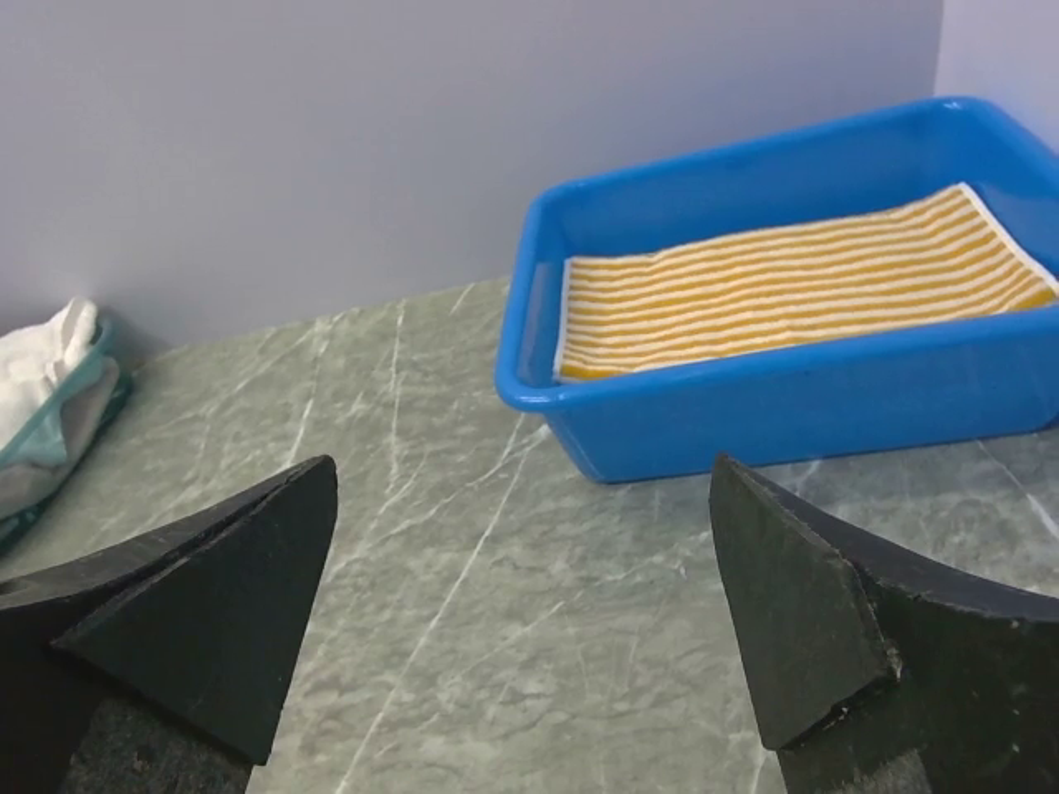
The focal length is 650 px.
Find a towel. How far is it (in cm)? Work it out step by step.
Pixel: (929, 260)
Endpoints: (561, 316), (1015, 243)
Size in the image = √((1015 − 561)² + (316 − 243)²) = 460 px
Real size ≈ 34.5 cm
Distance = focal length × real size / size in the image = 650 × 34.5 / 460 = 48.8 cm
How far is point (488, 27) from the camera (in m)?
0.602
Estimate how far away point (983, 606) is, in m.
0.067
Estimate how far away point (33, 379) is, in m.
0.726
